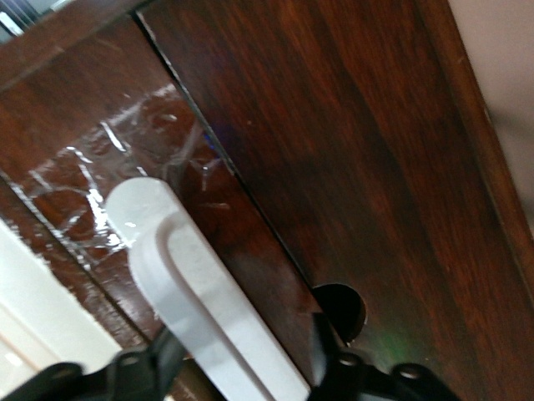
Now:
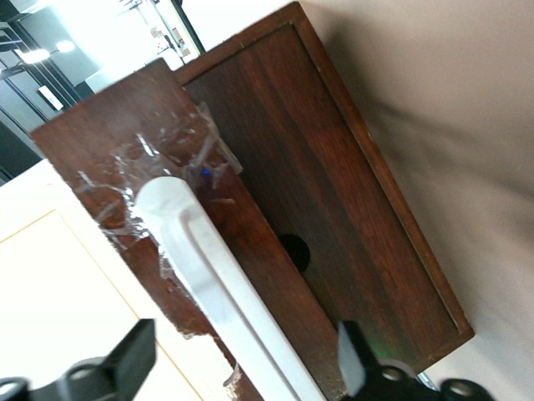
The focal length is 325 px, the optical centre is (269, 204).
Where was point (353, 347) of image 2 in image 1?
on the gripper
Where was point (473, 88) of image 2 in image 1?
out of view
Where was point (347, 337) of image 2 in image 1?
on the gripper
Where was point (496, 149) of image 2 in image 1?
out of view
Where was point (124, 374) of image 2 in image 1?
on the gripper
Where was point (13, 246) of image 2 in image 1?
out of view
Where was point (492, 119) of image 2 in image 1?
out of view
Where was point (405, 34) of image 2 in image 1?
out of view
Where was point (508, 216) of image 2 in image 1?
out of view
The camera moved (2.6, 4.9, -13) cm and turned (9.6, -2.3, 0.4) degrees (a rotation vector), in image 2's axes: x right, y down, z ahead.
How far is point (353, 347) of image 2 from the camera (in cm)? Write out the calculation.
Match in image 1: it moves with the camera, so can't triangulate
Depth by eye ≈ 12.3 cm
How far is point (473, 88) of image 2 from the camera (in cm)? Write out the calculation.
Match in image 1: out of view, so can't triangulate
Depth by eye ≈ 13.9 cm
